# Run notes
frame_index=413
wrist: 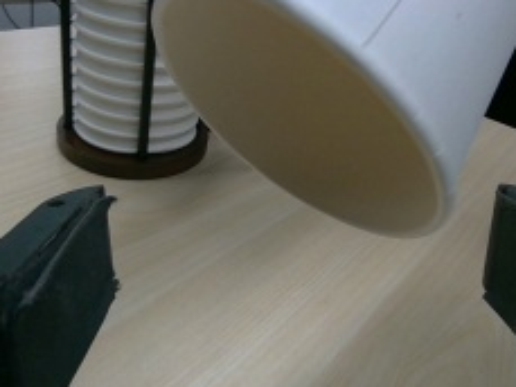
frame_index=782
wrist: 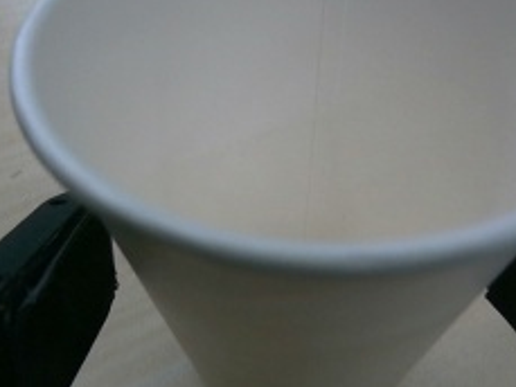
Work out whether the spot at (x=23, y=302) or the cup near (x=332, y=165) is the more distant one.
the cup near (x=332, y=165)
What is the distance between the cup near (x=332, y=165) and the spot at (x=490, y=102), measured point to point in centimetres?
~4.5 cm
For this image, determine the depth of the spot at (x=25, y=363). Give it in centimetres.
~6.6 cm
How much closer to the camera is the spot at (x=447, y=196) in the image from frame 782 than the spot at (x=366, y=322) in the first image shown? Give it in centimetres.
14.6 cm
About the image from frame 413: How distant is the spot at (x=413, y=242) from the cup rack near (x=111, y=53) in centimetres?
~21.4 cm
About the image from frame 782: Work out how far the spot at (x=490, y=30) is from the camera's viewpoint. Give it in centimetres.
~8.9 cm
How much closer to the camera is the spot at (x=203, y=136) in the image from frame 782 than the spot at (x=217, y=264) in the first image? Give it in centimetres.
15.6 cm
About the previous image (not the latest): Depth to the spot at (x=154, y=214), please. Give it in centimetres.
~28.5 cm
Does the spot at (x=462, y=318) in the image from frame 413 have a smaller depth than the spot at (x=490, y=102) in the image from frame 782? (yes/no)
no
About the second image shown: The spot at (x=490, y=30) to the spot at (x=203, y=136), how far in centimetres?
~5.9 cm
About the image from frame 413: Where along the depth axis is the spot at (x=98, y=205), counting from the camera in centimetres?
~8.5 cm
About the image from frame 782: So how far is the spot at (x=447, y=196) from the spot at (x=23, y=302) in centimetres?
~7.6 cm
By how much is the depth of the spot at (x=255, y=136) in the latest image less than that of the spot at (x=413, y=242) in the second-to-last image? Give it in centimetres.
19.4 cm
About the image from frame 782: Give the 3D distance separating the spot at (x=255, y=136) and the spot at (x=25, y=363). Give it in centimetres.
~6.7 cm
